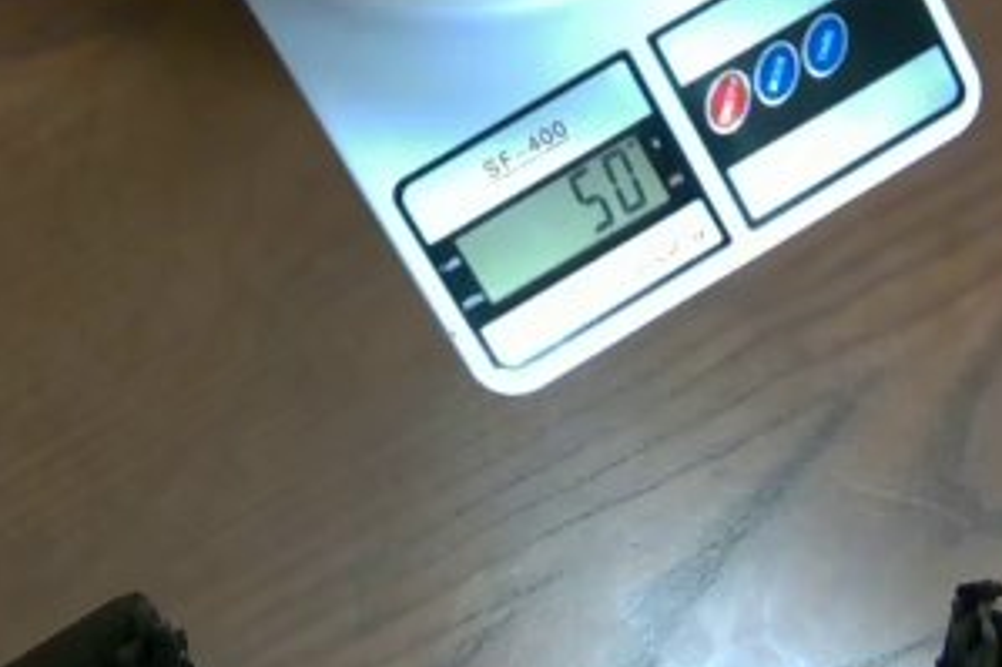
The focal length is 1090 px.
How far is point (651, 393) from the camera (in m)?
0.291
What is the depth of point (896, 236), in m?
0.296
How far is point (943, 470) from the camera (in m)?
0.297
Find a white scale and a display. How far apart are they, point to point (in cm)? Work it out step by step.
White scale: at (611, 102), depth: about 26.8 cm
Display: at (604, 192), depth: about 27.1 cm
Gap in the image plane: about 2.2 cm
Depth gap = 27.1 - 26.8 = 0.3 cm
Total distance = sqrt(gap in the image plane^2 + depth gap^2) = sqrt(2.2^2 + 0.3^2) = 2.2 cm
